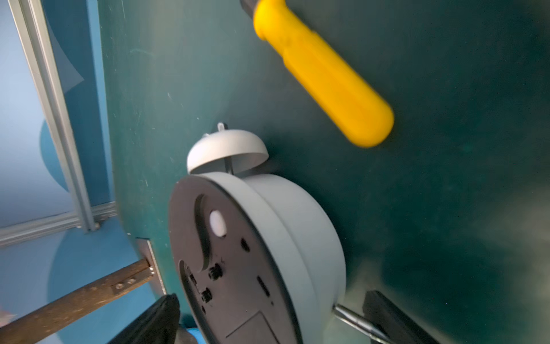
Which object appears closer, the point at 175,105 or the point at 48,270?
the point at 175,105

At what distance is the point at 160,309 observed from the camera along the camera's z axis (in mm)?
81

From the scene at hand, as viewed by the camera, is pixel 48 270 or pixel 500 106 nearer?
pixel 500 106

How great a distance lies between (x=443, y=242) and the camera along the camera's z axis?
7.7cm

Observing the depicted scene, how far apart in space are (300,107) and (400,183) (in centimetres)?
6.1

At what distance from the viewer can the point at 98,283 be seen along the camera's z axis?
392 mm

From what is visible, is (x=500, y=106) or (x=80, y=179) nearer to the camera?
(x=500, y=106)

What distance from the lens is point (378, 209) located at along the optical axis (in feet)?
0.299

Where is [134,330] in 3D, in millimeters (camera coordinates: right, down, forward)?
(-49, 49, 69)

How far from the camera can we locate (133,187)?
17.00 inches

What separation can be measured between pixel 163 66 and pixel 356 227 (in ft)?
0.770

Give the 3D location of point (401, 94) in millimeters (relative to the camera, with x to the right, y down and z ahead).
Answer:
(51, -33, 75)

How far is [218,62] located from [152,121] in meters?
0.171

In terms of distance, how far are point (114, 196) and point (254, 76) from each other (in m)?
0.685

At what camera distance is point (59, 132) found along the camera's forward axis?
37.8 cm

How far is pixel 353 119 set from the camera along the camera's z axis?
0.076 meters

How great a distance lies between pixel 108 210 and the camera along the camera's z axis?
594mm
